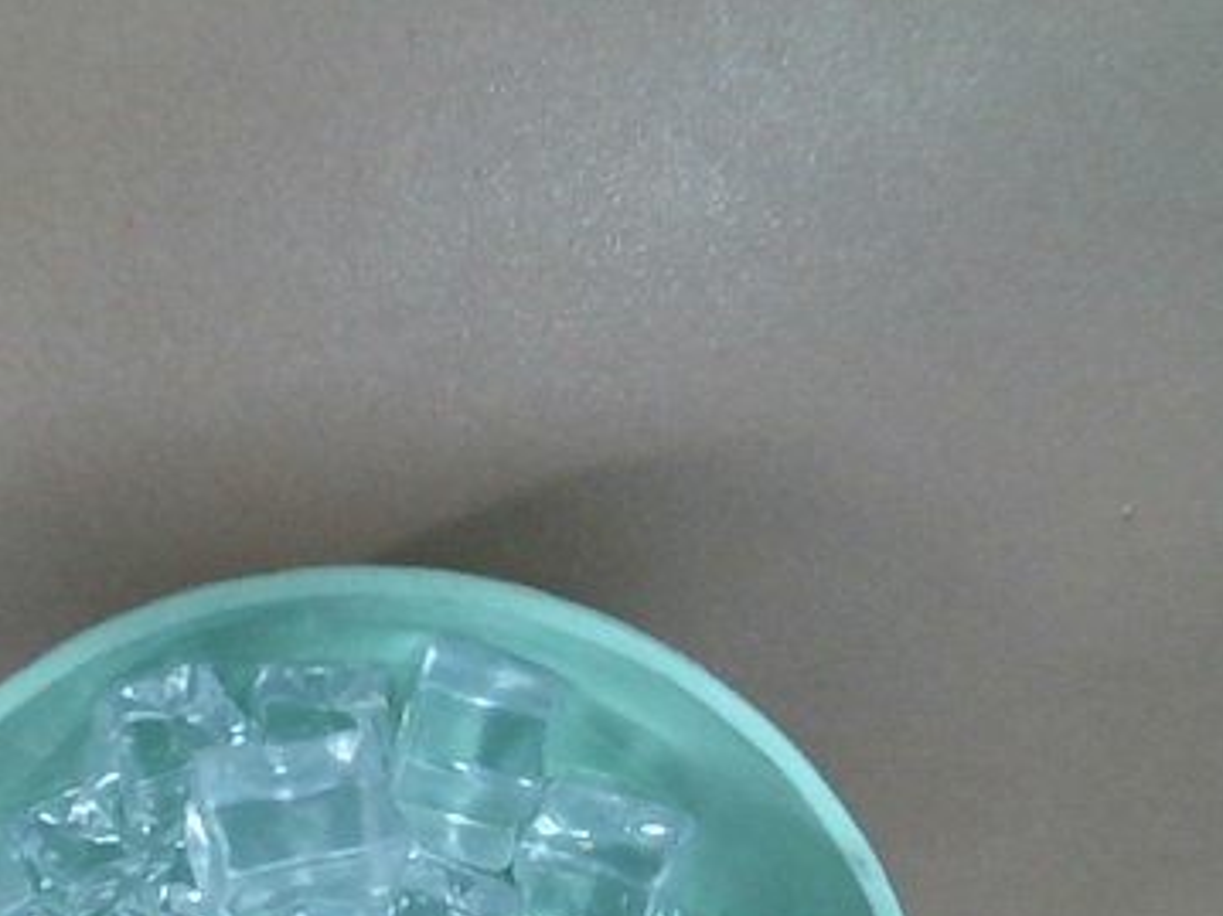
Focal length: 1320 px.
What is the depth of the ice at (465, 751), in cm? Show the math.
Actual span ≈ 2.0 cm
Opposite edges: (399, 730), (544, 778)
Span in the image = √((544 − 399)² + (778 − 730)²) = 153 px
Depth = focal length × actual span / span in the image = 1320 × 2.0 / 153 = 17.3 cm
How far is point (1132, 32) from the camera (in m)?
0.18
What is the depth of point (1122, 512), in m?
0.20
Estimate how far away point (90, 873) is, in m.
0.18
